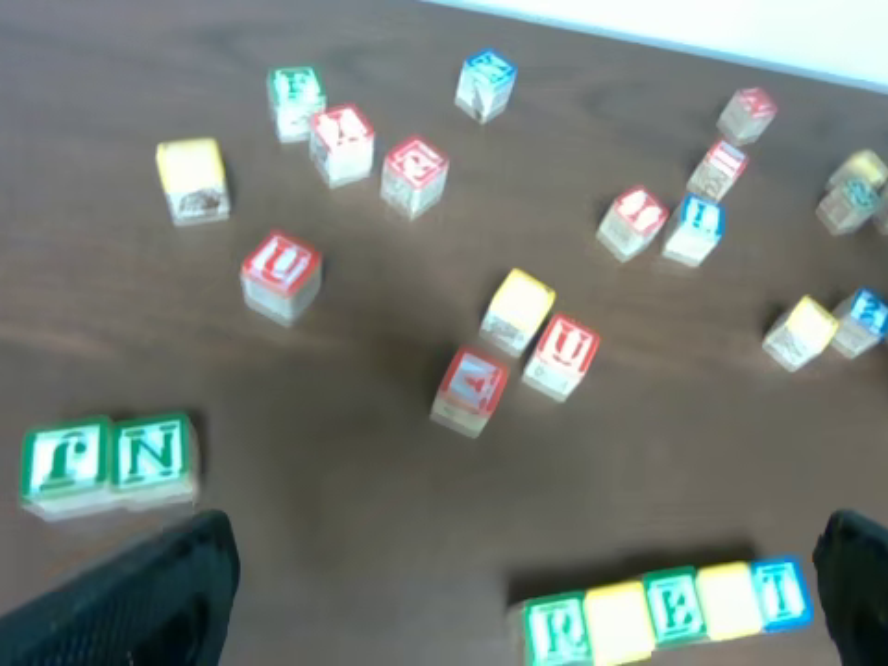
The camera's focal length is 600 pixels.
In reality, the pale-topped wooden cube seen at (343, 130) is 4.4cm wide.
The width across the picture cube seen at (487, 73) works out to 3.9cm.
Between the picture cube seen at (487, 73) and the pale-topped wooden cube seen at (343, 130), the nearer to the camera turns out to be the pale-topped wooden cube.
